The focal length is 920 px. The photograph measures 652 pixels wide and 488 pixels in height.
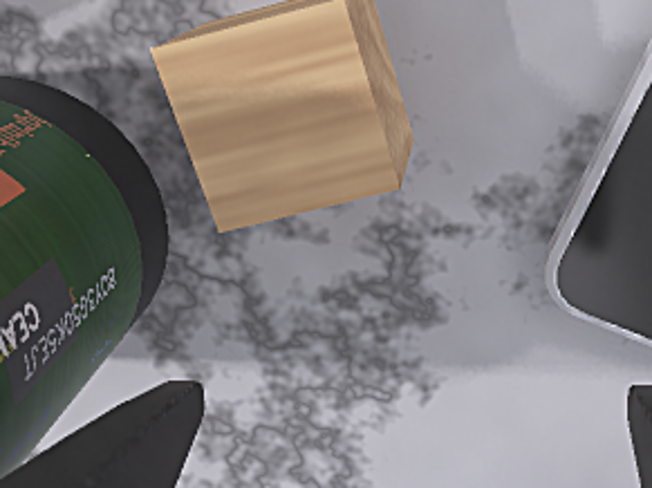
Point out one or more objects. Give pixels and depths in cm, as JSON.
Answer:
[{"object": "cube", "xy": [290, 106], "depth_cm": 14.1}]

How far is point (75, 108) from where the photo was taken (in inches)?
6.87

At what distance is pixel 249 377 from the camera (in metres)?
0.195

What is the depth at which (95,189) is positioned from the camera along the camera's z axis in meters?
0.161

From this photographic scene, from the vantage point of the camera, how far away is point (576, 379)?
0.183 m

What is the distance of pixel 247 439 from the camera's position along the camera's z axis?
201 millimetres

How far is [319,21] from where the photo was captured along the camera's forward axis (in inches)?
5.35
